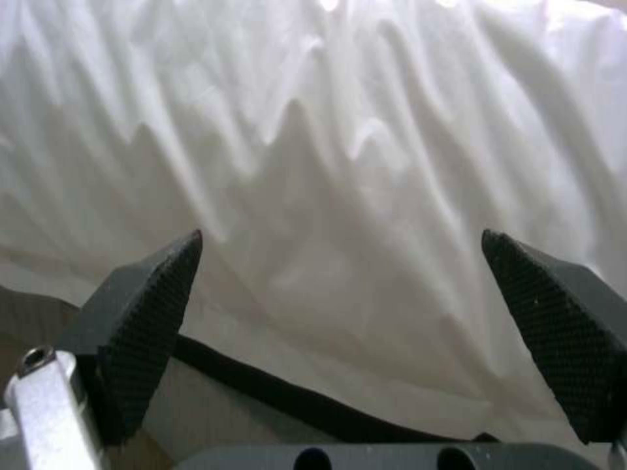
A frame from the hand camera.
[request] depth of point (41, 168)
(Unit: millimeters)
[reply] 289 mm.
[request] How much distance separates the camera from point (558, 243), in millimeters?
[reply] 195 mm.
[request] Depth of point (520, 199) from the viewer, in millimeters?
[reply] 198 mm.
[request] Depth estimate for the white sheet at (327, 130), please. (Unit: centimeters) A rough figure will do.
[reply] 22 cm.
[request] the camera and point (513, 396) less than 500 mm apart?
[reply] Yes.
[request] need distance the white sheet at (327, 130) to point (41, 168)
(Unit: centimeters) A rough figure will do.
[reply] 27 cm.
